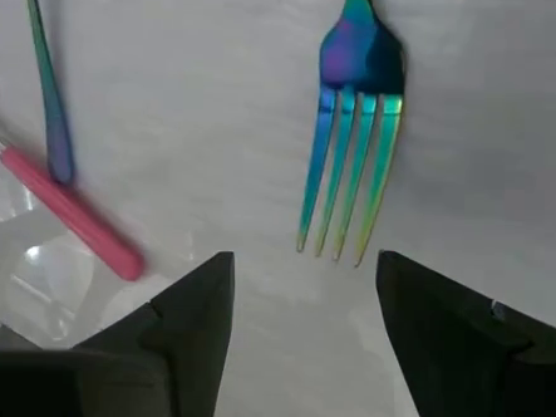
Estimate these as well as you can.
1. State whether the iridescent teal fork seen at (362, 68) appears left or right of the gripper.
right
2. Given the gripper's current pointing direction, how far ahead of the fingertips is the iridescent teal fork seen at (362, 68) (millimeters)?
20 mm
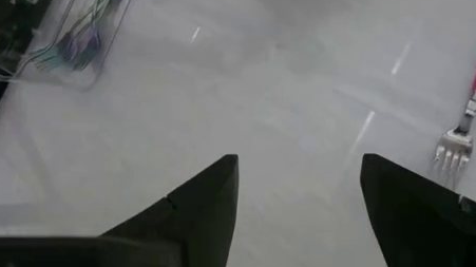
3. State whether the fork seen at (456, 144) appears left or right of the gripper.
right
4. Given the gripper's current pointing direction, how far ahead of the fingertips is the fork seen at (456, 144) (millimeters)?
171 mm
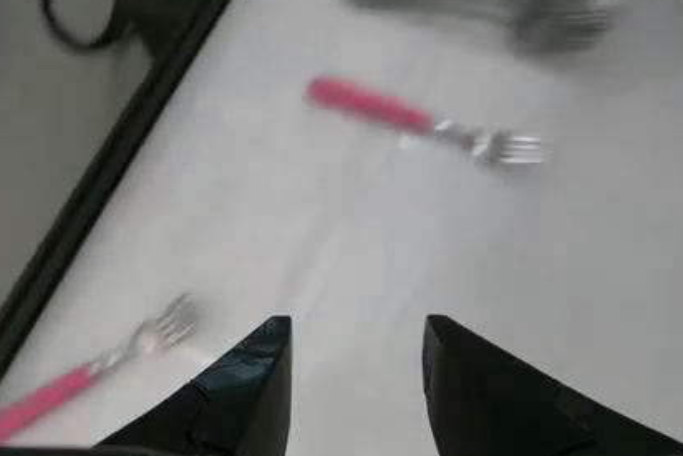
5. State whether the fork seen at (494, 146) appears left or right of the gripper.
right
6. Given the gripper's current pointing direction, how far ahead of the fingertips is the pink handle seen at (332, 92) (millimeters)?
339 mm
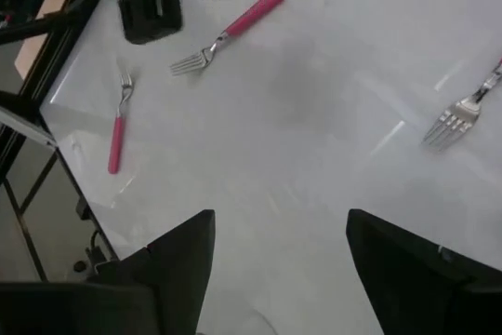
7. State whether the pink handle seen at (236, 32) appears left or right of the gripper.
left
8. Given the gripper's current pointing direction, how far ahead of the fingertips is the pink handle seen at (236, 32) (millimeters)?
354 mm
